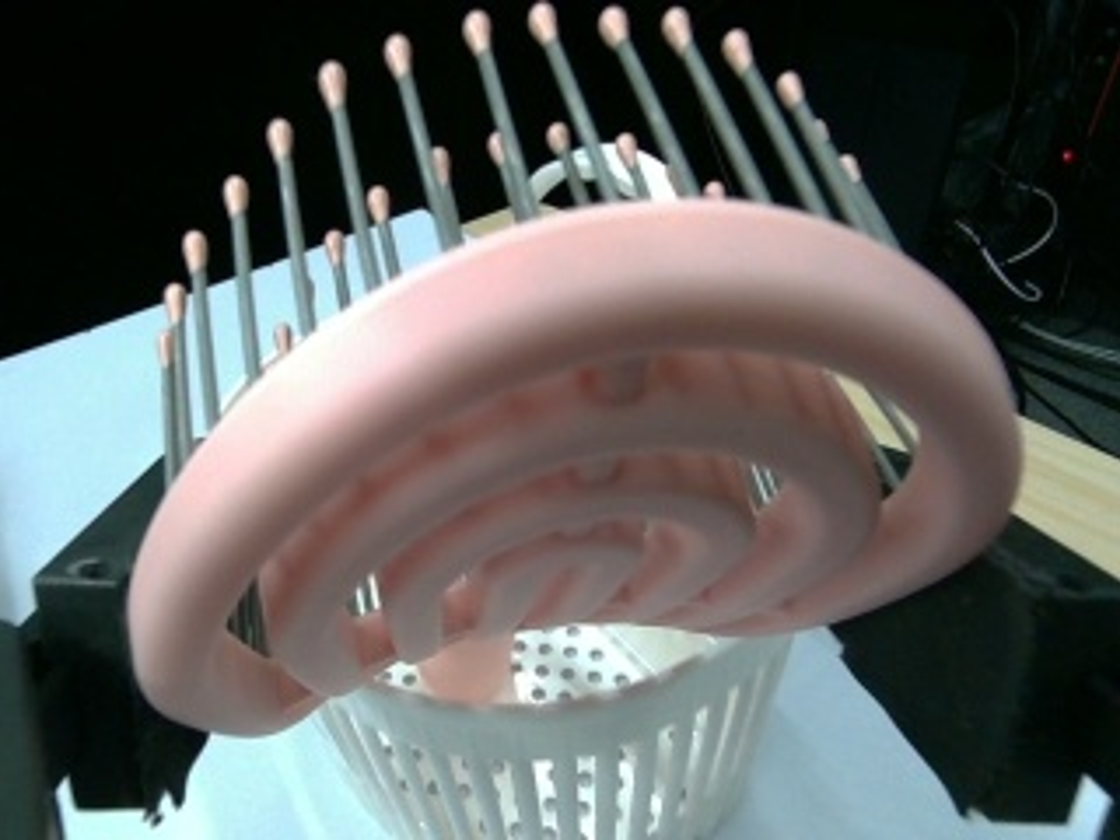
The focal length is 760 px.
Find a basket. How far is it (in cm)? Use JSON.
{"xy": [561, 743], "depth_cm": 13.6}
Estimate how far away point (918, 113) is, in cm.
103.8
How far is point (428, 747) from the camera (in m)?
0.147
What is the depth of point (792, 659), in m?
0.241
